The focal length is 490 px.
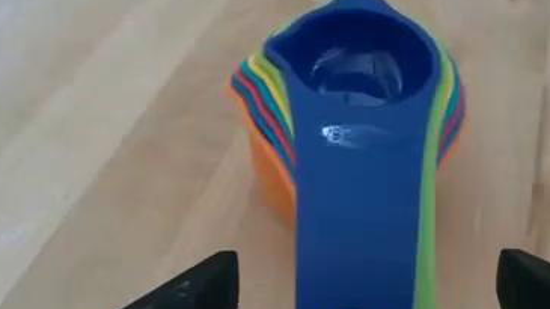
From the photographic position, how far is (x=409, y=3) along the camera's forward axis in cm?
30.8

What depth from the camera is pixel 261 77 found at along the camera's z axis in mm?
175

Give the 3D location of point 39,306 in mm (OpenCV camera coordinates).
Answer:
(-88, 58, 188)

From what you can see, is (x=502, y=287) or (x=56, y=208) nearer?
(x=502, y=287)

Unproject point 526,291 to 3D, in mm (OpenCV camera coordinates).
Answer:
(47, 26, 86)

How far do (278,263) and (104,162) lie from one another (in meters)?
0.094

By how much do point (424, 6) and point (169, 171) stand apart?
19.0cm

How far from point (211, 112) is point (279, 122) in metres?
0.092

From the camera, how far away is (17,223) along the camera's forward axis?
0.691 feet

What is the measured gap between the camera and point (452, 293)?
188 millimetres

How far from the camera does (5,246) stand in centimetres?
20.4

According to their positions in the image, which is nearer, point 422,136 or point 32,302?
point 422,136

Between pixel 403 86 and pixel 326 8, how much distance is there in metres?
0.042

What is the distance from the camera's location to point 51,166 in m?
0.229

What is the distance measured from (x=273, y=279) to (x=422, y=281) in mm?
74

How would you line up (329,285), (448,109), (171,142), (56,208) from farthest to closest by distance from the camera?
(171,142) > (56,208) > (448,109) > (329,285)

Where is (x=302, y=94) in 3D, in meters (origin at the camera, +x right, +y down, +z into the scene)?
(0.009, -0.020, 0.165)

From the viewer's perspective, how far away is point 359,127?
0.512 feet

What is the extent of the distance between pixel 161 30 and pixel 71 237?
135 millimetres

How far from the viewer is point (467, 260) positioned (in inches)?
7.75

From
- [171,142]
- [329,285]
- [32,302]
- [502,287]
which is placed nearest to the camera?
[502,287]

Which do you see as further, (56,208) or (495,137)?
(495,137)

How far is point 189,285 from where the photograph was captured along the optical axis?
0.087 meters
